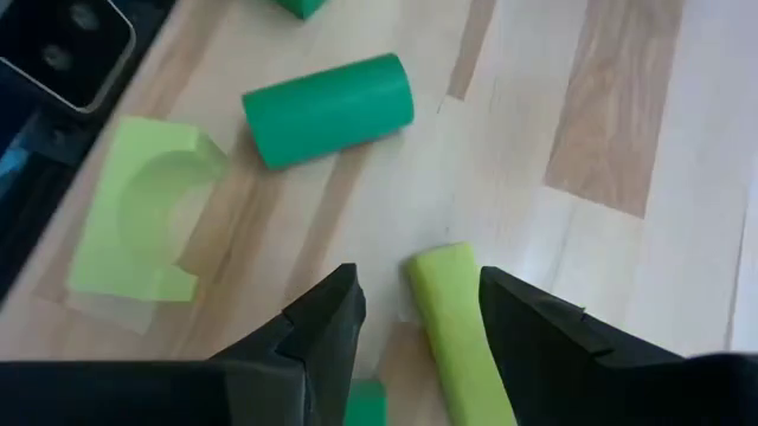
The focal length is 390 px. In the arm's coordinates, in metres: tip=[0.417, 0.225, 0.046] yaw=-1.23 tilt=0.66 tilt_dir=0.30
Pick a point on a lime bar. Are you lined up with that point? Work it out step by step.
Lime bar: at (456, 326)
Where the gripper would land, going straight down: (410, 293)
Gap right in the image ~ 0.016 m
Gap up in the image ~ -0.012 m
Image right, in the arm's axes = (cos(yaw), sin(yaw)) = (cos(-1.23), sin(-1.23)) = (0.334, -0.942)
Image up, in the arm's axes = (-sin(yaw), cos(yaw)) = (0.942, 0.334)
Move = gap right * image right + gap up * image up = 0.016 * (0.334, -0.942) + (-0.012) * (0.942, 0.334) = (-0.006, -0.019) m
New position = tip + move = (0.417, 0.225) + (-0.006, -0.019) = (0.411, 0.206) m
Distance to move = sqrt((-0.006)**2 + (-0.019)**2) = 0.01992 m
Lined up (within 0.02 m)? 0.01992 < 0.02, so yes
